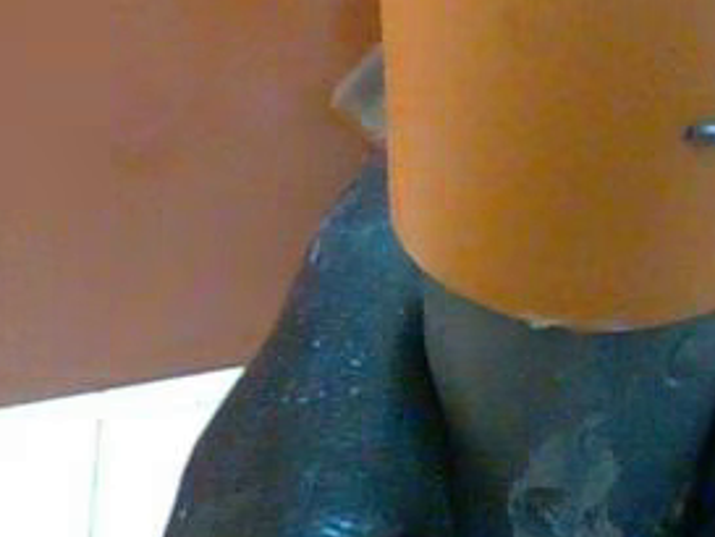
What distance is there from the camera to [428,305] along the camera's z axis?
7.0 centimetres

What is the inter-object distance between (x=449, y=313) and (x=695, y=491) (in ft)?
0.075

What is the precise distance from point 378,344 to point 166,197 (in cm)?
86.6

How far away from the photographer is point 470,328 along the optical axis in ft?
0.214

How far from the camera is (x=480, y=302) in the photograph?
63 millimetres

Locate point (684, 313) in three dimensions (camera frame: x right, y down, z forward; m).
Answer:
(0.019, 0.003, 0.061)

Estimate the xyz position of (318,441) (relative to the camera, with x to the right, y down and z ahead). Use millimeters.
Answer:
(-2, 10, 65)

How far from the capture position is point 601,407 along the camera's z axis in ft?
0.214

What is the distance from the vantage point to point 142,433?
1.019 m

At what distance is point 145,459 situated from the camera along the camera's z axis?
997 millimetres

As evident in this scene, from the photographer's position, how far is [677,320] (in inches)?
2.42

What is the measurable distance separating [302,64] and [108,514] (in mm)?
423

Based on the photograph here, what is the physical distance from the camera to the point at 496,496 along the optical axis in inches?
2.85

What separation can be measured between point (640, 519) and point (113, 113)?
0.829 meters

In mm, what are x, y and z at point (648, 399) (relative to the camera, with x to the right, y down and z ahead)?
(18, 8, 65)

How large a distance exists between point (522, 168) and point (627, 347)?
0.042 feet

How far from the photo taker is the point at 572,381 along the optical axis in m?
0.064
